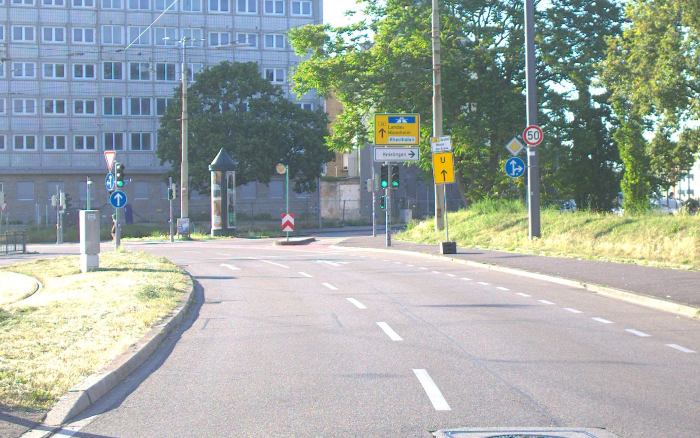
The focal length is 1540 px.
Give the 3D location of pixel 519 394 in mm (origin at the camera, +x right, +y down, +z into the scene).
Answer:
(1409, 1450, 12827)

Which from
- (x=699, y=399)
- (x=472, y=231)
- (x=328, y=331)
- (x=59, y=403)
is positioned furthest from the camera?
(x=472, y=231)

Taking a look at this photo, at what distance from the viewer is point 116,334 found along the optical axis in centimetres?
1875

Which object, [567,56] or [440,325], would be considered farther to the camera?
[567,56]

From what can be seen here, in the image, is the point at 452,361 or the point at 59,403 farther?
the point at 452,361

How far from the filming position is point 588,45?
75.9m

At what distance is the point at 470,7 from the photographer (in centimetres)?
7524

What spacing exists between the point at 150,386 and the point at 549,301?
1238 centimetres

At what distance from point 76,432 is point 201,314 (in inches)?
520

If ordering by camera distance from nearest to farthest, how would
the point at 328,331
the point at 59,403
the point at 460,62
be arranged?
the point at 59,403, the point at 328,331, the point at 460,62

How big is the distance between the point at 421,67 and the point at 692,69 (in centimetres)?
2900

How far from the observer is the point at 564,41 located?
253 feet

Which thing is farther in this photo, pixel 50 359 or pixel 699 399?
pixel 50 359

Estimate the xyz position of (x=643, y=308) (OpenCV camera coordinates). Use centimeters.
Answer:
(442, 134, 2332)

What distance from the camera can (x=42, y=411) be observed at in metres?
11.4

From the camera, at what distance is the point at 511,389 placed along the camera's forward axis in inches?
518

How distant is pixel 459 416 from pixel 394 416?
0.48 m

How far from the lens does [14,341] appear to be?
695 inches

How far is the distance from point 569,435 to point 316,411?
216 centimetres

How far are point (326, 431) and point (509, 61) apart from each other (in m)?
66.9

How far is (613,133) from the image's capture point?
248 feet

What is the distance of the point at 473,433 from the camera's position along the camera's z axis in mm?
10618

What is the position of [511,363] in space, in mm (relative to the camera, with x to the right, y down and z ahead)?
(1617, 1429, 15426)
